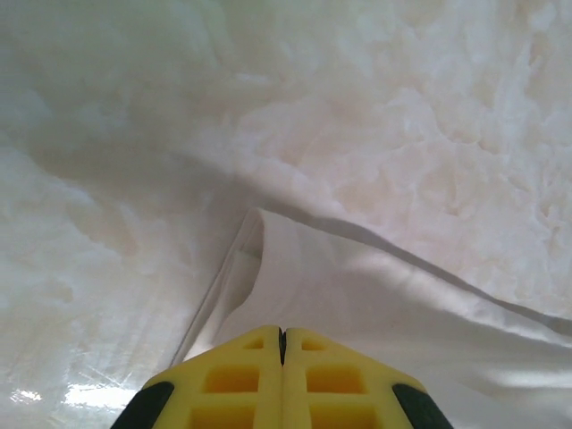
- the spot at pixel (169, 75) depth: 140 mm
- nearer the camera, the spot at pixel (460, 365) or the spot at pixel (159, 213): The spot at pixel (159, 213)
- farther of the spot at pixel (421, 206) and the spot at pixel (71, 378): The spot at pixel (421, 206)
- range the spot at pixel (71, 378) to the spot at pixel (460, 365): 225 mm
